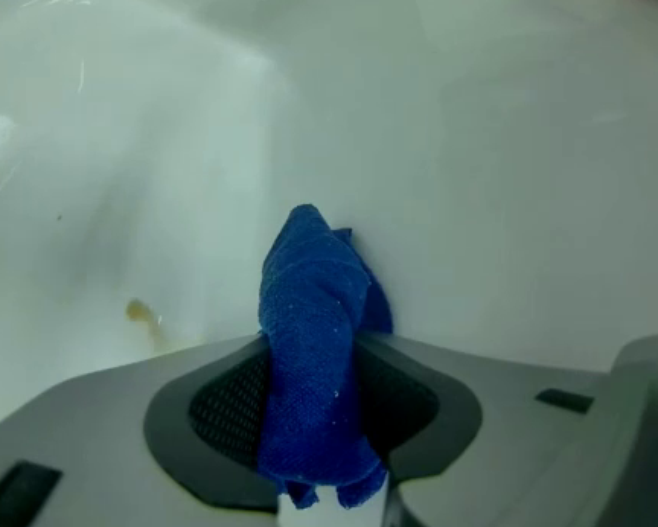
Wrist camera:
Distance from point x=287, y=419 to the blue cloth at x=309, y=320?
Answer: 0.043 meters
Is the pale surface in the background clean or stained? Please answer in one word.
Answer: Stained
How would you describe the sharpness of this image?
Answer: The image is somewhat soft and slightly blurred.
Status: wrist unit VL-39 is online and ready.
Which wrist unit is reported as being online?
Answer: Unit VL-39
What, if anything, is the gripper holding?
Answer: The gripper is holding a blue cloth.
